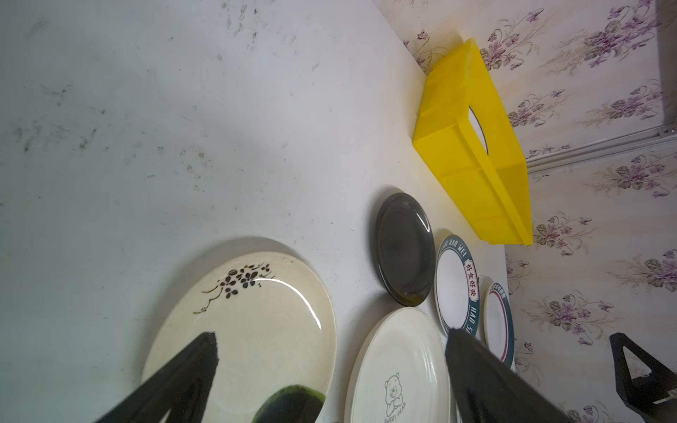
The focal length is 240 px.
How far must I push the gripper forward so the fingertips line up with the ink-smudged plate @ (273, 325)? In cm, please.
8.4 cm

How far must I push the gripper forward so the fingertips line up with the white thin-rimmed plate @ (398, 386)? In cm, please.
11.0 cm

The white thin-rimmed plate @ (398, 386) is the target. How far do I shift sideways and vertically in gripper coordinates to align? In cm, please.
right: 8.3 cm, then down: 23.2 cm

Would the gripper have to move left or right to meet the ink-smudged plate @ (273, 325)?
left

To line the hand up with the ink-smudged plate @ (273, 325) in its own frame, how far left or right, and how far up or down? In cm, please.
left: 5.1 cm, then down: 9.2 cm

